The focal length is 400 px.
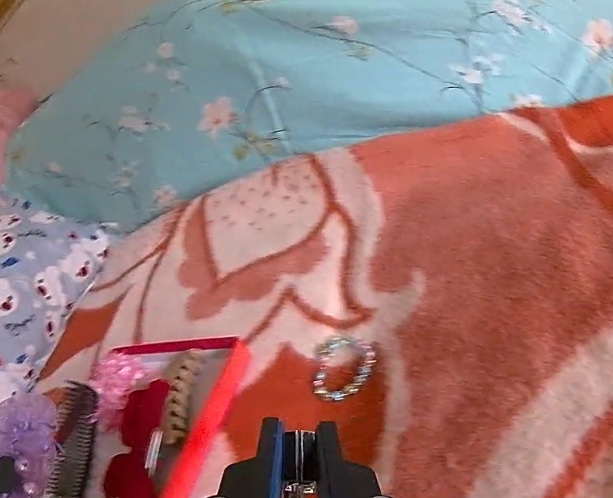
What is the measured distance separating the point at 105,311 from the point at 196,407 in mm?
333

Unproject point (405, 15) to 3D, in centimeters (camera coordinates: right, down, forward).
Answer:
(13.1, -31.9, 45.4)

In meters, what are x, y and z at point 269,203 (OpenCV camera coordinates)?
(-0.051, -0.064, 0.550)

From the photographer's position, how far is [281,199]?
21.34 inches

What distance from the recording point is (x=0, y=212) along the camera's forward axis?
63.8 centimetres

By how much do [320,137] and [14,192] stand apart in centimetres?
66.5

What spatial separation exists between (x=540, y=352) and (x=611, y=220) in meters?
0.165

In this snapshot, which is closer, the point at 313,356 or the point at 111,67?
the point at 313,356

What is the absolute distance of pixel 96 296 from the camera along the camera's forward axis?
0.633m

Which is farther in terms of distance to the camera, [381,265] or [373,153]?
[373,153]

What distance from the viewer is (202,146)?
59.0 cm

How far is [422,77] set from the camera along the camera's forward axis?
0.485 metres

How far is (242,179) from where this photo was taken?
579 mm

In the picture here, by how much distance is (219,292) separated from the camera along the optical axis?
0.484 m

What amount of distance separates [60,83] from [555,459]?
3.640ft

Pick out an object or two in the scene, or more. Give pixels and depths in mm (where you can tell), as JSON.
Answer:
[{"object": "turquoise floral quilt", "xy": [351, 61], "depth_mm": 493}, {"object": "beaded bracelet", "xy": [344, 379]}]

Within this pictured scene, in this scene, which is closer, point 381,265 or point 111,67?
point 381,265

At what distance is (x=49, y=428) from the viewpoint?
0.180 meters
